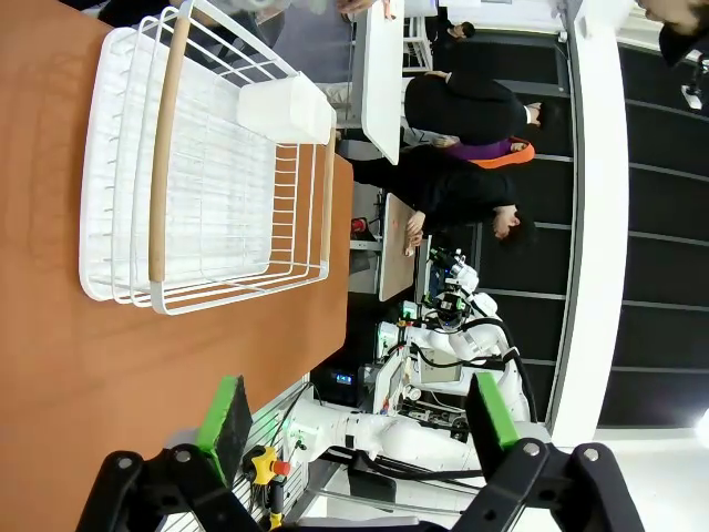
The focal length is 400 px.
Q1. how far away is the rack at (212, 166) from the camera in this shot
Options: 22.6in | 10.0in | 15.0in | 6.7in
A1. 22.6in

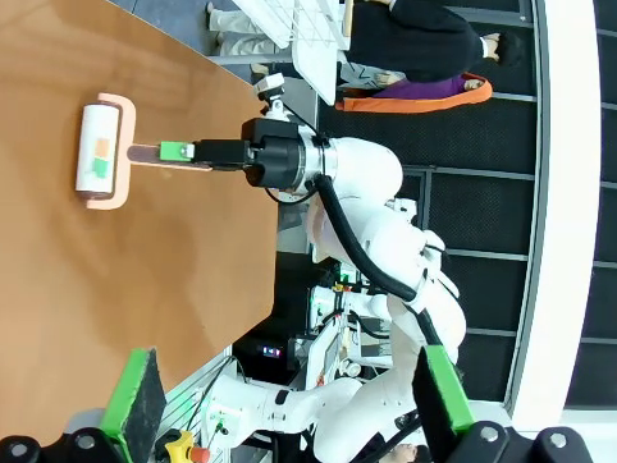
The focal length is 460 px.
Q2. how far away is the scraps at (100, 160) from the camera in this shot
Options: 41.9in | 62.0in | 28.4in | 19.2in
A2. 19.2in

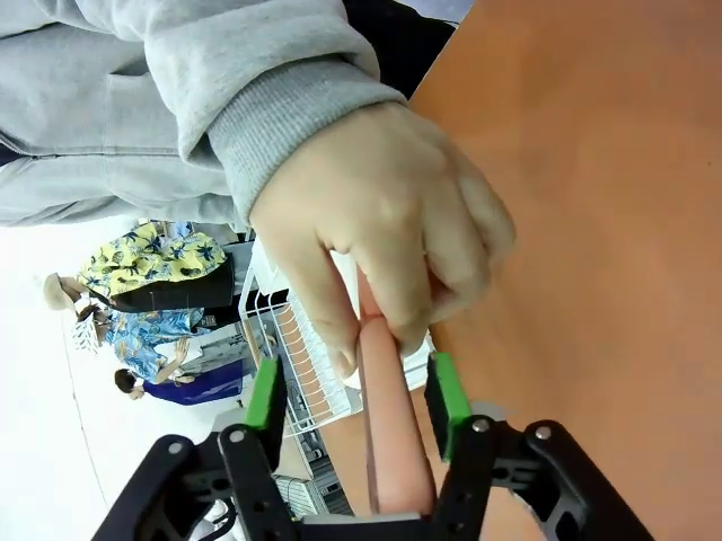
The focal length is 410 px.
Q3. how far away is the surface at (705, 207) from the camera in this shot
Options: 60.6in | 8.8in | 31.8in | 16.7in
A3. 8.8in

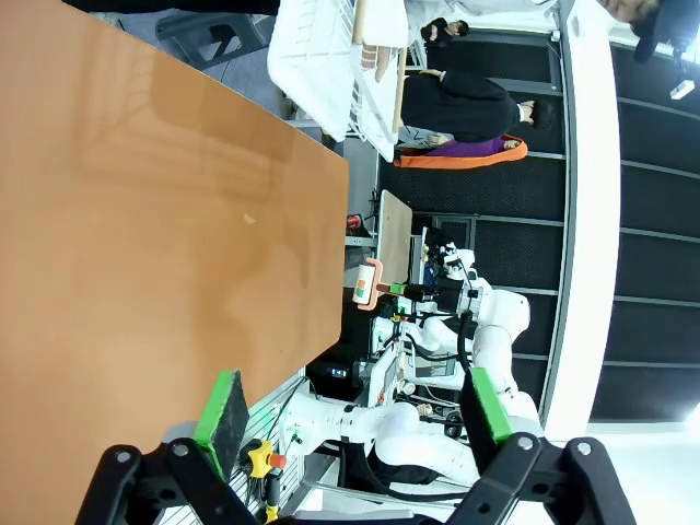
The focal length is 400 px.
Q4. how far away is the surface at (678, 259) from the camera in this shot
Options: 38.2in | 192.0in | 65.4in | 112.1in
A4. 112.1in

